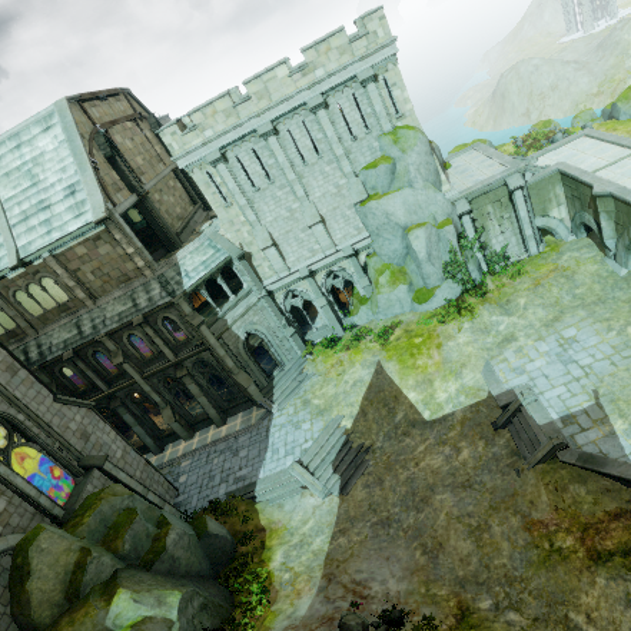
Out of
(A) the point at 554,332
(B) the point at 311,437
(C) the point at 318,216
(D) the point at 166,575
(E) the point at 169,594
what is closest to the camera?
(E) the point at 169,594

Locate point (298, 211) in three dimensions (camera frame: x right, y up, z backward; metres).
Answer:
(-0.94, 6.53, -29.07)

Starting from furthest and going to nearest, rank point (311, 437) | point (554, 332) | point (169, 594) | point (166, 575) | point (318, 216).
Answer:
point (318, 216) > point (311, 437) > point (554, 332) > point (166, 575) > point (169, 594)

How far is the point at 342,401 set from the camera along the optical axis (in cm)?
2718

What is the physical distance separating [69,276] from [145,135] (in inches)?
544

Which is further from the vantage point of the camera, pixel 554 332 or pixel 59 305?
pixel 59 305

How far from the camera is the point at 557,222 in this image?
2913cm

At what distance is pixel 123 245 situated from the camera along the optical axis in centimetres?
2728

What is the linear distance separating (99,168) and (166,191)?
23.6ft

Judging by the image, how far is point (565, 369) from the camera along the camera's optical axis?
21079 mm

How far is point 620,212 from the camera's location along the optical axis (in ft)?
73.9

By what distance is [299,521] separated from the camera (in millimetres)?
22846

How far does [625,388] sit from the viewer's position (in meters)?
18.6

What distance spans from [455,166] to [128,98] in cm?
2469

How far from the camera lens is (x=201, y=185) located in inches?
1123

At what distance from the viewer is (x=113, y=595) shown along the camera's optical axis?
1685 cm

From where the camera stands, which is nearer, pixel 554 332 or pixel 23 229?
pixel 554 332

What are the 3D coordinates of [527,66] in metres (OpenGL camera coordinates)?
(35.05, 40.98, -73.53)

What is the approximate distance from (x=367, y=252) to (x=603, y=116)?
109 feet

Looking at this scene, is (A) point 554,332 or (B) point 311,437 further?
(B) point 311,437

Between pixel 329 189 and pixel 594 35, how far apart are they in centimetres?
7951

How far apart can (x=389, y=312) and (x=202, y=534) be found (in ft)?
55.9

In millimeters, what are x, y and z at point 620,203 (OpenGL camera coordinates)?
(15604, 5721, -22175)
